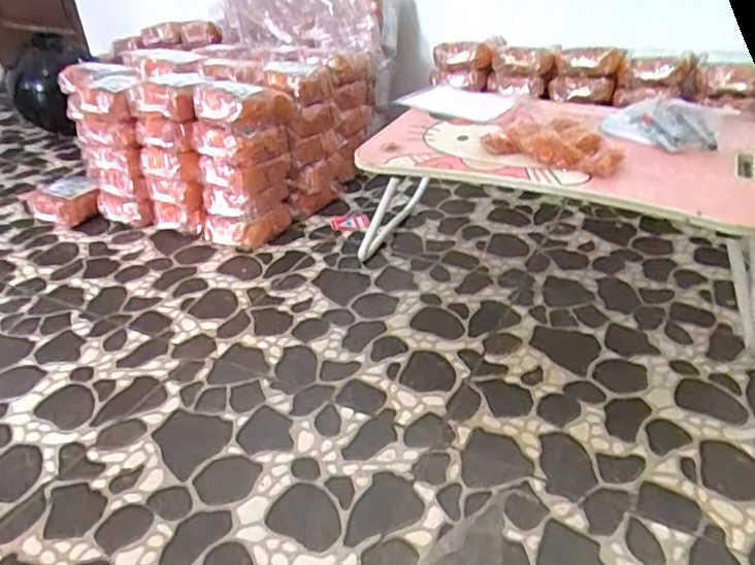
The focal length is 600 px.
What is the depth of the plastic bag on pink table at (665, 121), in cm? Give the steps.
Endpoints: (606, 117), (717, 147)
Physical size ≈ 17.6 cm
Apparent size = √((717 - 606)² + (147 - 117)²) = 115 px
Distance from the camera = focal length × physical size / apparent size = 600 × 17.6 / 115 = 91.8 cm
